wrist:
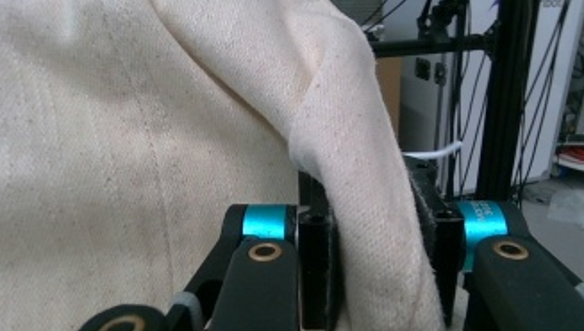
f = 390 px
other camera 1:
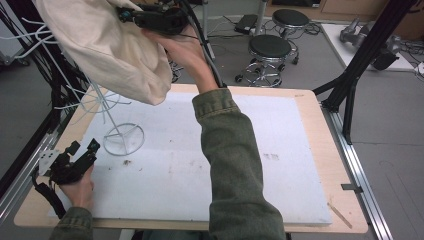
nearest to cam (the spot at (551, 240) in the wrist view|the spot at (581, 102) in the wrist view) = spot at (551, 240) in the wrist view
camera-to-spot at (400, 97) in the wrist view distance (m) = 2.38
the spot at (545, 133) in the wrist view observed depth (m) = 2.10
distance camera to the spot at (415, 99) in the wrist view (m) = 2.23
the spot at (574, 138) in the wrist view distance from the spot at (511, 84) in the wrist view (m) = 1.73
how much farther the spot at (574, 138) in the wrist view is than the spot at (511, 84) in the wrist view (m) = 1.27
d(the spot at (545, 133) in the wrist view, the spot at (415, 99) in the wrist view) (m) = 0.76
